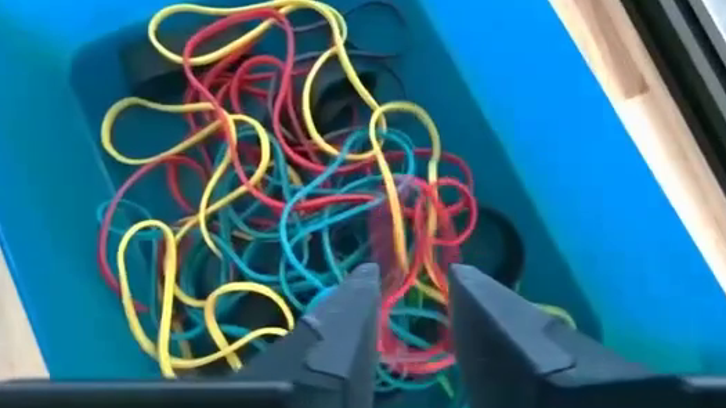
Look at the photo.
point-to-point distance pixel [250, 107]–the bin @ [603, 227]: 5.9in.
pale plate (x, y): No pale plate visible.
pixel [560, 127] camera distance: 6.5in.
